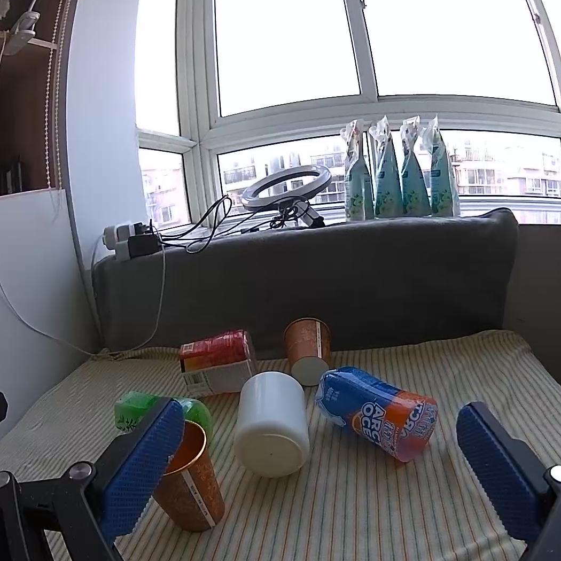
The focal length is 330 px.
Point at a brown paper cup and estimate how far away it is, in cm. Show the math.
Location: (305, 336)
Opposite edges: (286, 352), (330, 351)
Size in the image = √((330 − 286)² + (352 − 351)²) = 44 px
Real size ≈ 5.8 cm
Depth = focal length × real size ÷ size in the image = 330 × 5.8 ÷ 44 = 43.5 cm
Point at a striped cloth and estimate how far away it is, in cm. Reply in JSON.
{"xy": [358, 558], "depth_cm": 19.1}
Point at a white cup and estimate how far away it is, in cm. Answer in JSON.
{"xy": [269, 435], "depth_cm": 26.4}
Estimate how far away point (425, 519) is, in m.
0.215
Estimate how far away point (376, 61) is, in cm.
102.8
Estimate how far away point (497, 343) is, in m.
0.448
